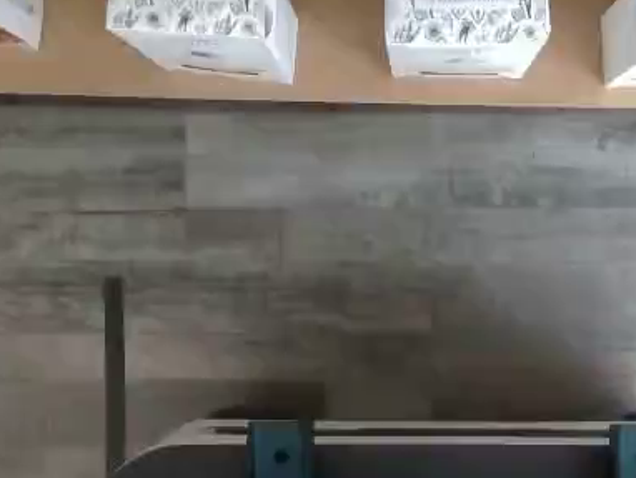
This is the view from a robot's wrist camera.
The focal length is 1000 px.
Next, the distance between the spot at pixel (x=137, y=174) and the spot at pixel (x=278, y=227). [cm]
15 centimeters

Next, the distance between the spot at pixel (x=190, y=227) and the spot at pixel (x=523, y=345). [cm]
35 centimeters

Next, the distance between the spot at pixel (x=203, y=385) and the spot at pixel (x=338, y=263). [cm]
18 centimeters

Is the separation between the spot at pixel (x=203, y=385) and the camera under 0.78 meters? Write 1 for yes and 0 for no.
0

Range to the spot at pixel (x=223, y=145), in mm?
1001 millimeters

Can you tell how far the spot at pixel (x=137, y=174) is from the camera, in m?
1.01 meters

